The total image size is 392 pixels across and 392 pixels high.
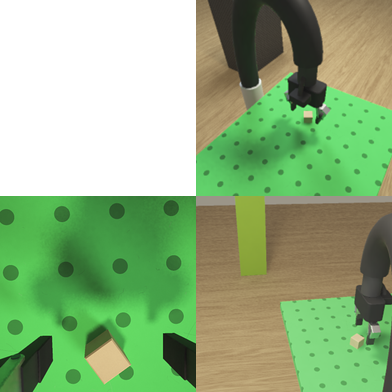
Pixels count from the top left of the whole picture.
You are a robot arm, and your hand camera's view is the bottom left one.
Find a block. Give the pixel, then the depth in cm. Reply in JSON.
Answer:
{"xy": [106, 357], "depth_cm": 12.2}

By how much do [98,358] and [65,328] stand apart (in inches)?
1.96

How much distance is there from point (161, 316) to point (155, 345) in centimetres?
3.3

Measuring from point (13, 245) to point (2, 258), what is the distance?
1.8 centimetres

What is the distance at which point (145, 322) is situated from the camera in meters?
0.155

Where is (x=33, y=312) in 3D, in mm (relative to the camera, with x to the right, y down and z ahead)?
(-71, 21, 147)

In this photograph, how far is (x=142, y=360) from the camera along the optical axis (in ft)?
0.511

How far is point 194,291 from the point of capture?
157 mm

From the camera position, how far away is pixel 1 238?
0.143 m

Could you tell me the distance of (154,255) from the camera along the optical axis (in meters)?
0.153

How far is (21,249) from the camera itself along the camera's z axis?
0.144 meters

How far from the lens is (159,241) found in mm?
153

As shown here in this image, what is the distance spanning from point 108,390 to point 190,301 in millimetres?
136

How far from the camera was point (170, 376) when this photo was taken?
6.23 inches

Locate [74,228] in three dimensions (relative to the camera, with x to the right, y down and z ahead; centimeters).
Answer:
(-2.6, -7.1, 14.7)
